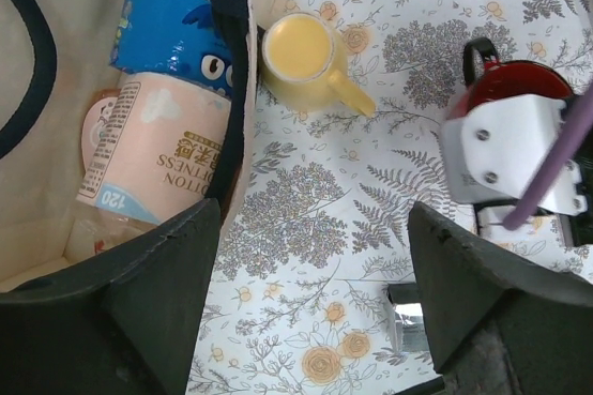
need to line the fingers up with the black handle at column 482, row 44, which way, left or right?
For the black handle at column 482, row 44, it's right.
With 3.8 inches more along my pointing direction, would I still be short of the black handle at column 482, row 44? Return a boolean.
true
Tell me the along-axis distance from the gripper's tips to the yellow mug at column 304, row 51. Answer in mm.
Still 184 millimetres.
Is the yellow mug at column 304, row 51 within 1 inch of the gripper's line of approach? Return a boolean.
false
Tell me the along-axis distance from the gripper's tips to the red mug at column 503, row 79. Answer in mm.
About 185 millimetres, forward only.
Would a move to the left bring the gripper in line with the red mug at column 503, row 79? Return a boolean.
false
